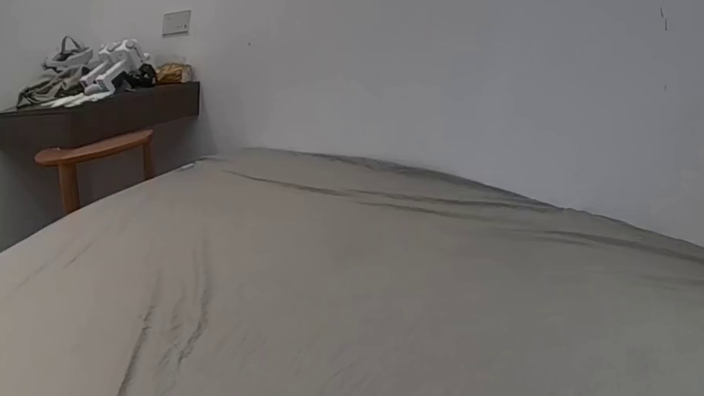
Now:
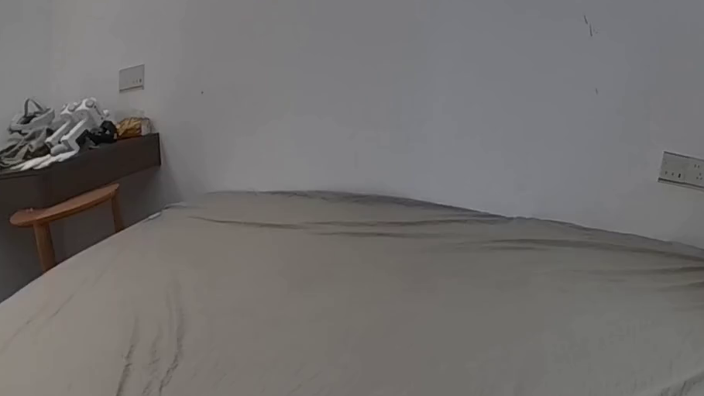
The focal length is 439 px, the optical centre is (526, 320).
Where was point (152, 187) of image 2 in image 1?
[187, 137]
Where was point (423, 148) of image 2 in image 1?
[478, 125]
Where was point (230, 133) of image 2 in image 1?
[275, 89]
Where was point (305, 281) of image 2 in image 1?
[347, 254]
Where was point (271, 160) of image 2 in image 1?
[315, 121]
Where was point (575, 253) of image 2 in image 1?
[628, 254]
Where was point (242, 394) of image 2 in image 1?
[273, 376]
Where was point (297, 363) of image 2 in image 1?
[336, 346]
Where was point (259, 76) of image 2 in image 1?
[311, 33]
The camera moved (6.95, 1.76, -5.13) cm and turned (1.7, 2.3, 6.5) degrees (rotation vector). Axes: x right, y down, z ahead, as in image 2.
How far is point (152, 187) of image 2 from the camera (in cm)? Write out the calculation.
Same point in image 1: (187, 137)
Lens distortion: too large to triangulate
Estimated depth ≈ 135.2 cm
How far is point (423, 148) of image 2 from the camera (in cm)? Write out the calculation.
Same point in image 1: (478, 125)
Lens distortion: too large to triangulate
Estimated depth ≈ 131.4 cm
